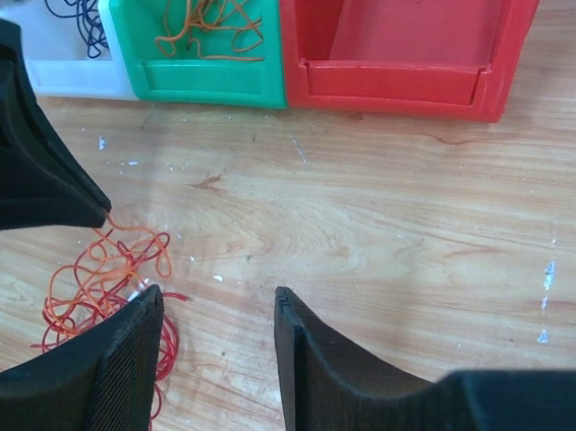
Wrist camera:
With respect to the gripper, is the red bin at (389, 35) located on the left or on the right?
right

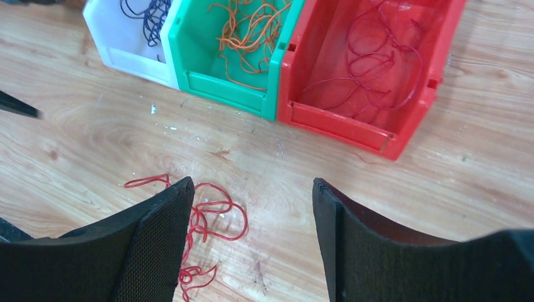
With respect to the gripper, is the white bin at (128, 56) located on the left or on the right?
left

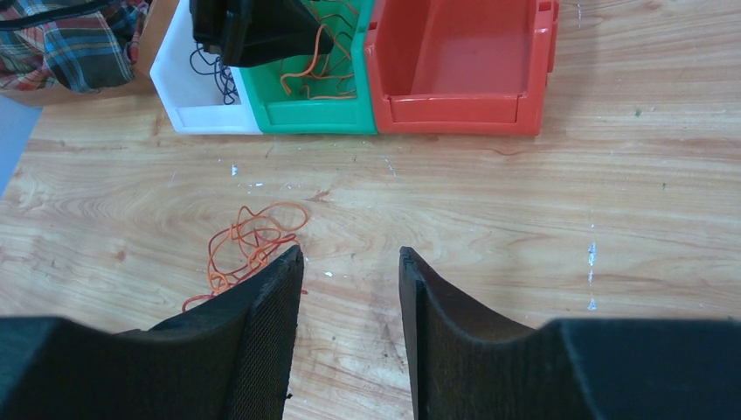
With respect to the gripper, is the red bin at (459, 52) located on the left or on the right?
right

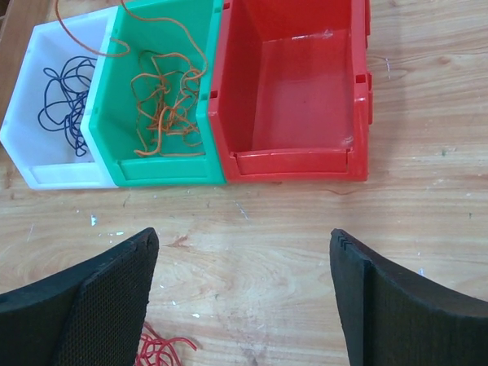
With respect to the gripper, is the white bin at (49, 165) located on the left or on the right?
left

